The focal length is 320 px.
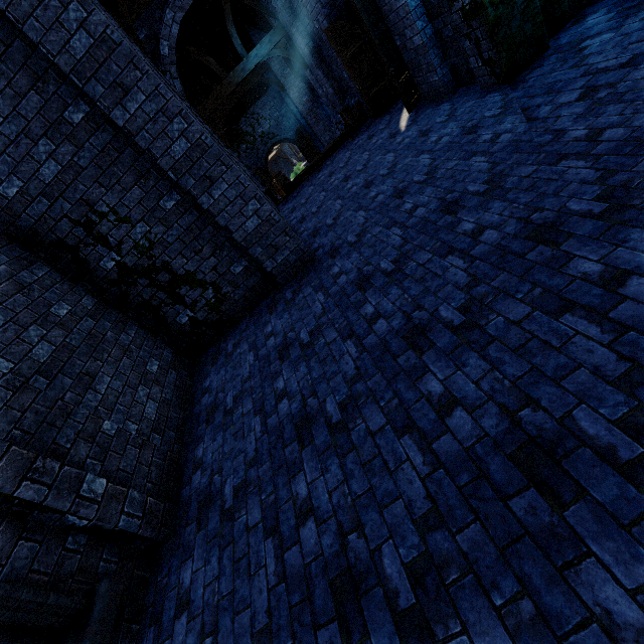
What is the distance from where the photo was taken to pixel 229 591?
272 centimetres

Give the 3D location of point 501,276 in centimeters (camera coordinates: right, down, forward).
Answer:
(167, -43, 300)

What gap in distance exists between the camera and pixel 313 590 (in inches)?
90.3

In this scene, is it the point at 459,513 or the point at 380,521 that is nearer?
the point at 459,513

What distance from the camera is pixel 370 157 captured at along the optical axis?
7.96 metres

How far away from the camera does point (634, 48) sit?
391 centimetres

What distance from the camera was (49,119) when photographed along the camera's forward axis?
4516mm

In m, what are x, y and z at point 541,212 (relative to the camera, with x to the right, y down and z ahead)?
(2.17, -1.08, 3.17)

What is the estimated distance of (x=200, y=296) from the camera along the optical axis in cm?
621

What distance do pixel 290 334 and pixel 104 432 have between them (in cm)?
266

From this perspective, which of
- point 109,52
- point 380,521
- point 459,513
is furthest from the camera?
point 109,52

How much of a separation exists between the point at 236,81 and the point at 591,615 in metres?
15.8

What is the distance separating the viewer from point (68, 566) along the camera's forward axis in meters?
3.00

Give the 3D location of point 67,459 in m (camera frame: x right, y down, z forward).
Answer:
(-2.71, 1.46, 3.43)

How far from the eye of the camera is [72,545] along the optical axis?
3131mm

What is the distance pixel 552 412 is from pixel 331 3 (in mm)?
11588

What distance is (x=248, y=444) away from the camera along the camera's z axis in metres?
3.84

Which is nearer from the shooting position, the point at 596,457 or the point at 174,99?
the point at 596,457

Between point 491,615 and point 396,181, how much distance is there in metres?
5.98

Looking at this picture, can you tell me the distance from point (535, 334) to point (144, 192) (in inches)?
224

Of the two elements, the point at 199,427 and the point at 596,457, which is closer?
the point at 596,457

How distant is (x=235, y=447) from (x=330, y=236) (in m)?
4.18

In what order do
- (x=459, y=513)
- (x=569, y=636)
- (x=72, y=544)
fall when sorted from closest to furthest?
(x=569, y=636)
(x=459, y=513)
(x=72, y=544)
